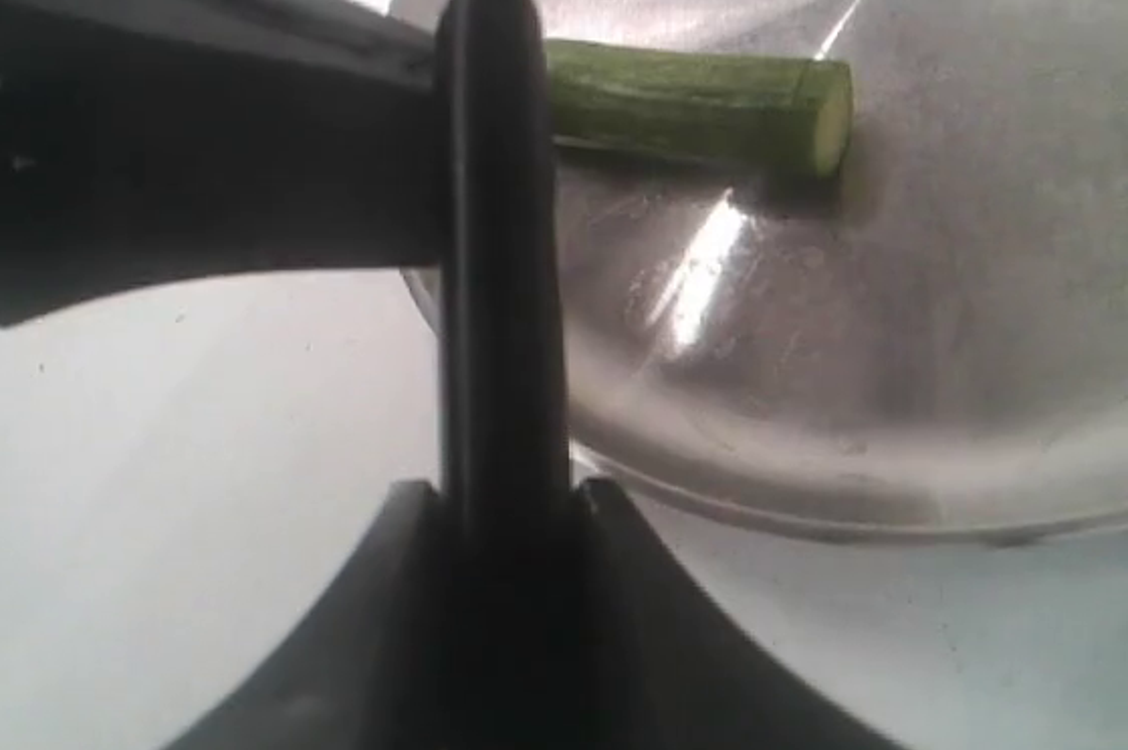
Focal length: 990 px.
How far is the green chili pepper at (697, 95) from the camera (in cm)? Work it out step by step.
Actual span ~ 2.3 cm
Edge pixels: (692, 162), (700, 56)
Apparent span = sqrt((700 - 692)**2 + (162 - 56)**2) = 106 px
Depth = focal length * actual span / apparent span = 990 * 2.3 / 106 = 21.5 cm
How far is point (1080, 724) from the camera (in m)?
0.17
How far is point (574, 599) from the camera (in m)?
0.10
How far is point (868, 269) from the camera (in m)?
0.21
